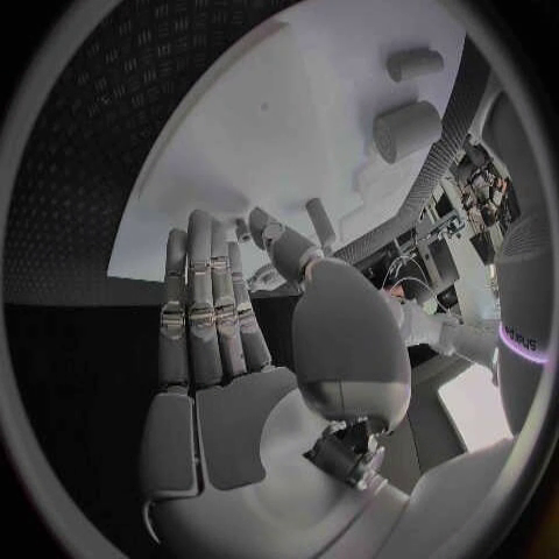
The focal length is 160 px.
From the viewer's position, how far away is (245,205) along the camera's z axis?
120 mm

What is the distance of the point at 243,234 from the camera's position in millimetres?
121

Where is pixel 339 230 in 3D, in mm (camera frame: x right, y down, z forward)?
(105, -65, 250)

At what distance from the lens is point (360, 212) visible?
8.59 inches

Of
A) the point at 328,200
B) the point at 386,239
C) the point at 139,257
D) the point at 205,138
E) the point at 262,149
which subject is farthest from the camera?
the point at 386,239

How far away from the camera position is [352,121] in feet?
0.274

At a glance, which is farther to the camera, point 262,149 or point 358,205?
point 358,205

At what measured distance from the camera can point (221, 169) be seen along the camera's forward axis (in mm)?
85

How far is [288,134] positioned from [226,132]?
0.038m

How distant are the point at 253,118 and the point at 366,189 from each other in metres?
0.161

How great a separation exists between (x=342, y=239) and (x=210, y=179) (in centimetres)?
27.6

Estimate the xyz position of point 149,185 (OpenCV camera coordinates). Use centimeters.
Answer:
(-7.4, -4.3, 6.8)

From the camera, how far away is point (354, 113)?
0.079 meters

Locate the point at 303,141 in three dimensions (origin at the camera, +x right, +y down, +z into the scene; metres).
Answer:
(0.017, -0.072, 0.089)

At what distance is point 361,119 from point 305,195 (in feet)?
0.239

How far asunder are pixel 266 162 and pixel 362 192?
0.141 m

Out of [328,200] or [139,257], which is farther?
[328,200]

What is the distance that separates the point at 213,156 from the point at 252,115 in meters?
0.028

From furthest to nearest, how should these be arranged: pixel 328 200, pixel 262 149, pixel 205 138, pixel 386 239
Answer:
pixel 386 239, pixel 328 200, pixel 262 149, pixel 205 138

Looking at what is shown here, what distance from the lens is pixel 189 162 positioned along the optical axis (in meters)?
0.071

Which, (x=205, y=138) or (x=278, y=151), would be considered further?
(x=278, y=151)

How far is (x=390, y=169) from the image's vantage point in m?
0.144

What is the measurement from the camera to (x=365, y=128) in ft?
0.297
